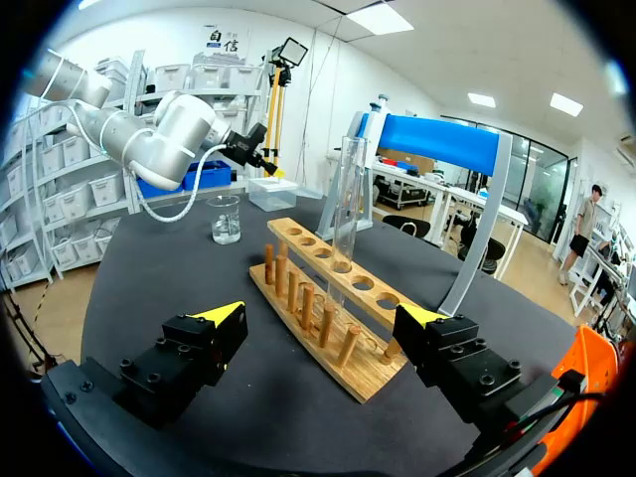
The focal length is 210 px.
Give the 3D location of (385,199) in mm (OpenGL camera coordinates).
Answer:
(1052, 548, -3381)

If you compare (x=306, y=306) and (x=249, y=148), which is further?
(x=249, y=148)

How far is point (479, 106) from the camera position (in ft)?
10.89

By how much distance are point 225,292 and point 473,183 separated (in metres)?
3.34

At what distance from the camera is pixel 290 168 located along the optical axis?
101.82 inches

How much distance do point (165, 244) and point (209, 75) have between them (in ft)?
5.38

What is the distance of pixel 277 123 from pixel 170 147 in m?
1.91

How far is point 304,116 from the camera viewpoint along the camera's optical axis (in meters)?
2.39

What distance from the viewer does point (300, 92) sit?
2208 millimetres

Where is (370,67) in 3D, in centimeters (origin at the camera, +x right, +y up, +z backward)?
(79.7, 274.2, -262.6)

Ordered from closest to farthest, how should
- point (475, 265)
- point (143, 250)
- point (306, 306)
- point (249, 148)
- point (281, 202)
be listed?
point (306, 306) → point (475, 265) → point (143, 250) → point (249, 148) → point (281, 202)

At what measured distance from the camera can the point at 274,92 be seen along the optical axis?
1.47 m

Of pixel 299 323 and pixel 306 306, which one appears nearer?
pixel 306 306

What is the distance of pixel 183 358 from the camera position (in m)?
0.05

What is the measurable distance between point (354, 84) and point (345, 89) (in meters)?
0.23

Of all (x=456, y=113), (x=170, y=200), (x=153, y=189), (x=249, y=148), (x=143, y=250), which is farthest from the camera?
(x=456, y=113)

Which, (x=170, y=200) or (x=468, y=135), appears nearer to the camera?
(x=468, y=135)

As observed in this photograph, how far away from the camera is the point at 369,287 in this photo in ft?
1.02

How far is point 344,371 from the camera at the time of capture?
0.17 m

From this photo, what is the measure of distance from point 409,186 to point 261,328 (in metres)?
3.45

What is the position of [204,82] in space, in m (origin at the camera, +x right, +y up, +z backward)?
(-0.957, 1.208, -1.174)

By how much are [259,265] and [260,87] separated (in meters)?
1.82

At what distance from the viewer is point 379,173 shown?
6.402 ft
